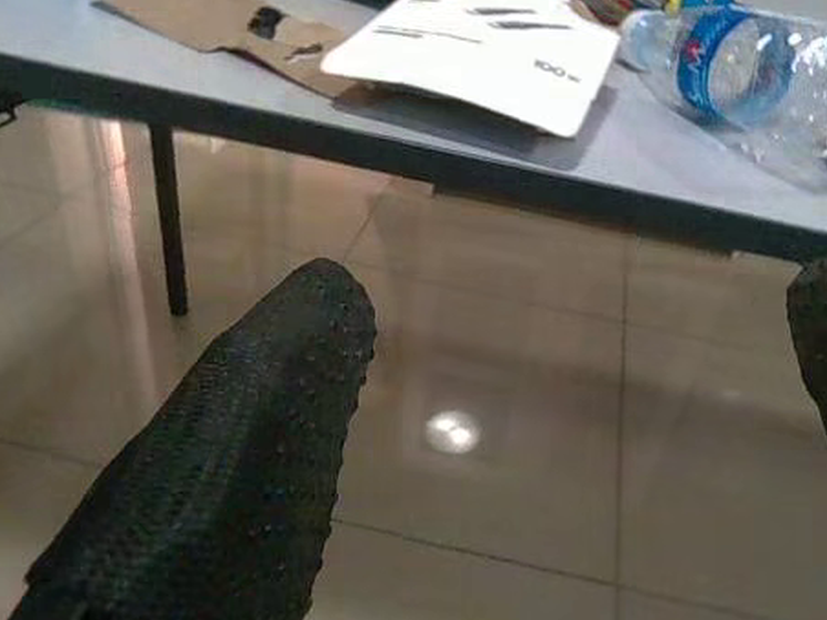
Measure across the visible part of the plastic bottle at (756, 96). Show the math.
Actual size ≈ 5.9 cm
Endpoints: (746, 149), (773, 15)
Size in pixels = sqrt((773 - 746)^2 + (149 - 15)^2) = 137 px
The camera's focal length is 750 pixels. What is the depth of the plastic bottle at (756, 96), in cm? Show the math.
Distance from the camera = focal length * actual size / size in pixels = 750 * 5.9 / 137 = 32.3 cm
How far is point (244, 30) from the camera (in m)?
0.328
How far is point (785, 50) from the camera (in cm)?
31.5
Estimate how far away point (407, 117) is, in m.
0.304
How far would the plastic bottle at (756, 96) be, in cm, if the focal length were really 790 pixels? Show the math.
Distance from the camera = focal length * actual size / size in pixels = 790 * 5.9 / 137 = 34.0 cm
